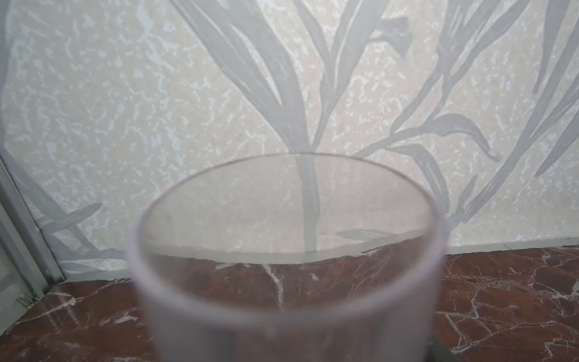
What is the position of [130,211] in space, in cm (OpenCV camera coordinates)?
(-22.1, 4.1, 36.3)

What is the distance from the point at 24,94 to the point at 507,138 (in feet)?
1.984

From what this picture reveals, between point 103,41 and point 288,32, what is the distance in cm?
20.3

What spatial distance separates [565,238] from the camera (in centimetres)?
34.9

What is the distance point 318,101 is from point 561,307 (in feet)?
1.147

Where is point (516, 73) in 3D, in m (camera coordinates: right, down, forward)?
(0.287, -0.127, 0.289)

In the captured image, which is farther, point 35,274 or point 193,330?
point 35,274

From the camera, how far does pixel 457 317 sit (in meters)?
0.244

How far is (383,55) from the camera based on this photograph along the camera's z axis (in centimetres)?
28.7

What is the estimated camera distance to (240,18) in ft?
0.916

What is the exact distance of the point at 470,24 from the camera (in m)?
0.273

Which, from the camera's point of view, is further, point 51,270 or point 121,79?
point 51,270

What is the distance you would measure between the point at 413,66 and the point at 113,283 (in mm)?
469

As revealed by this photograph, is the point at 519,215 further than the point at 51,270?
No

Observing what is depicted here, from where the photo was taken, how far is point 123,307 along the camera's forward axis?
308 millimetres

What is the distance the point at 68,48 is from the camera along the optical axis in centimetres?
29.4

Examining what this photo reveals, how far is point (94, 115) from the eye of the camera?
0.319 meters

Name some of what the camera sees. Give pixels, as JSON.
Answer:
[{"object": "wine glass", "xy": [287, 274]}]
